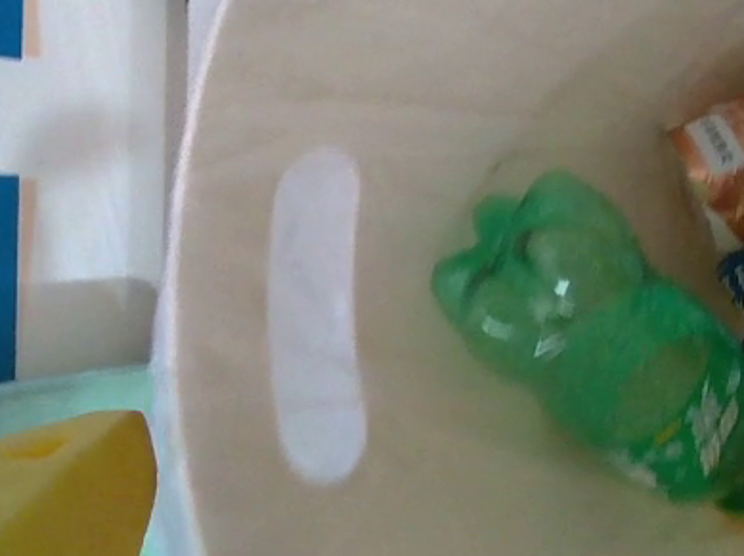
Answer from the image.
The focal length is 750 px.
[request] Is the list [the orange wrapper near x=727, y=153, the crushed green bottle near x=603, y=356] already sorted by image x from smallest to largest, with x growing rightward?
[reply] No.
[request] If the wrist turned the camera away from the orange wrapper near x=727, y=153, would it be turning right or left?
[reply] Left.
[request] Rejecting the object shown higher in the frame, which of the orange wrapper near x=727, y=153 or the crushed green bottle near x=603, y=356 would be chosen?
[reply] The crushed green bottle.
[request] Pushing it toward the image centre, which direction does the crushed green bottle near x=603, y=356 go: right or left?
[reply] Left.
[request] Once the picture is rotated 180 degrees, which would have the smaller top-origin y pixel value, the crushed green bottle near x=603, y=356 or the orange wrapper near x=727, y=153?
[reply] The crushed green bottle.
